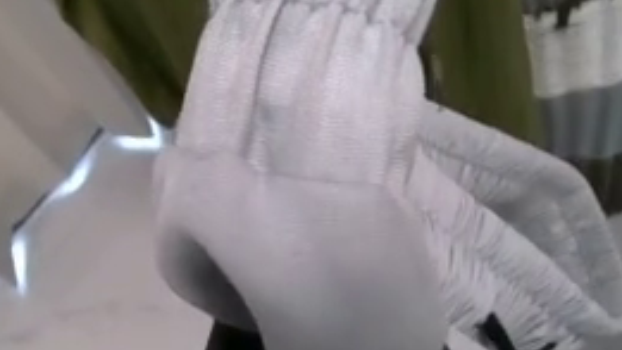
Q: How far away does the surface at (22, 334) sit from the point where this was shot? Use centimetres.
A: 144.5 cm
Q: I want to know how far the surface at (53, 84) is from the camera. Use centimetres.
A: 148.3 cm
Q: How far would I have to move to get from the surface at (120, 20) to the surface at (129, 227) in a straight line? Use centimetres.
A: 78.9 cm
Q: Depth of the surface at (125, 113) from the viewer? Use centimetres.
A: 155.4 cm
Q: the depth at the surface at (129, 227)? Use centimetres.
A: 151.8 cm
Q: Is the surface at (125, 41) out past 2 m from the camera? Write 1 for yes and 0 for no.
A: 0
